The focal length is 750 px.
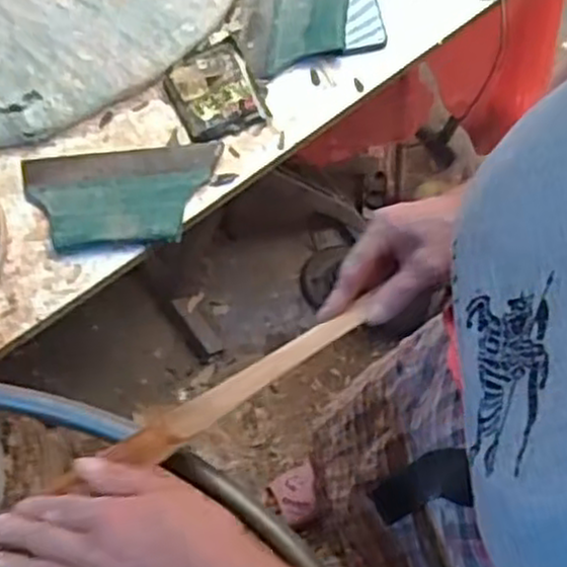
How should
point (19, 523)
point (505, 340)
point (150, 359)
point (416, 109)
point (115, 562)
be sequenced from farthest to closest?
point (150, 359)
point (416, 109)
point (19, 523)
point (115, 562)
point (505, 340)

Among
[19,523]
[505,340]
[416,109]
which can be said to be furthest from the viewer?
[416,109]

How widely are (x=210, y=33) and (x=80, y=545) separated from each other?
64.3 centimetres

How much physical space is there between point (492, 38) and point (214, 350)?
29.57 inches

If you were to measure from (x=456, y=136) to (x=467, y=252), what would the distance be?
49.06 inches

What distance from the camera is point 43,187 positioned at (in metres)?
0.834

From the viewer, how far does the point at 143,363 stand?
1.481 m

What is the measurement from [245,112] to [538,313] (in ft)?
2.110

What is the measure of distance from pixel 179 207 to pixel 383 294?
33.8 cm

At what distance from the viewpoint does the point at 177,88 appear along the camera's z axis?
0.881m

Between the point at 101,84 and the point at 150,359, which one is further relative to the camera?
the point at 150,359

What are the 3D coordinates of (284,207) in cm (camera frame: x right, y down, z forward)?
(0.4, -14.4, 148.4)

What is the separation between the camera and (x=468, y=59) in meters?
1.357

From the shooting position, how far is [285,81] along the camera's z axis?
2.898ft

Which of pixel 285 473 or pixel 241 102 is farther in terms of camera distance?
pixel 285 473

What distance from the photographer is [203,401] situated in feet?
1.709

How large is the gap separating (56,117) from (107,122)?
52mm

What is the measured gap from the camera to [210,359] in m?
1.444

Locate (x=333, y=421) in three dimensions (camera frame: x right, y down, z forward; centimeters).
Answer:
(5.9, 16.4, 87.9)

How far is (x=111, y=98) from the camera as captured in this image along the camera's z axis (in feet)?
2.878

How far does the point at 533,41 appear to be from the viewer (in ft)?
4.407

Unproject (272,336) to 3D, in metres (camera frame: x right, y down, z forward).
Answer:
(-0.019, 0.106, 1.483)

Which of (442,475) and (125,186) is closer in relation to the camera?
(442,475)
